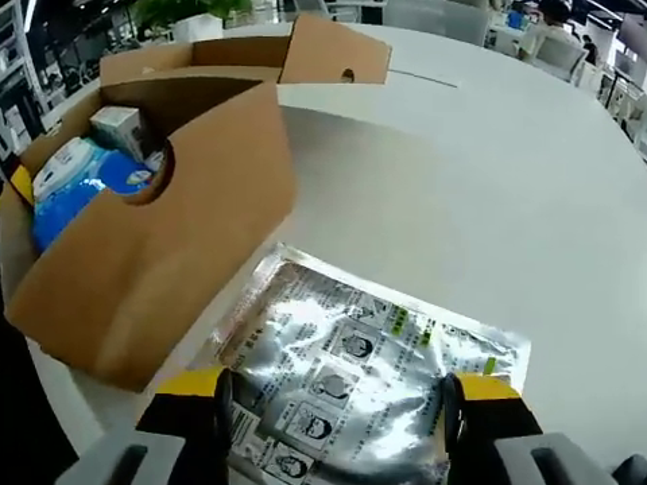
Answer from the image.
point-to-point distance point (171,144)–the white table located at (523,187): 25.5 cm
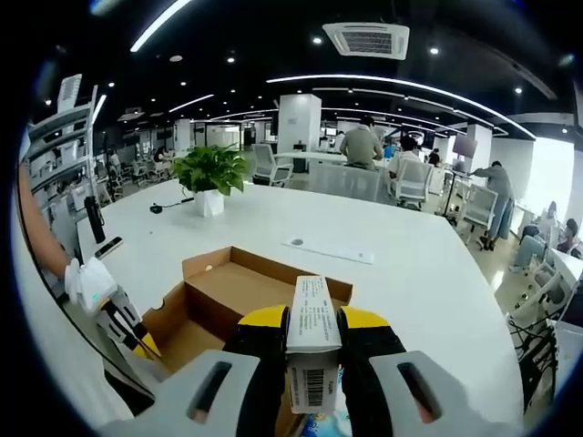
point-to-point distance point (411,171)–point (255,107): 531.4 cm
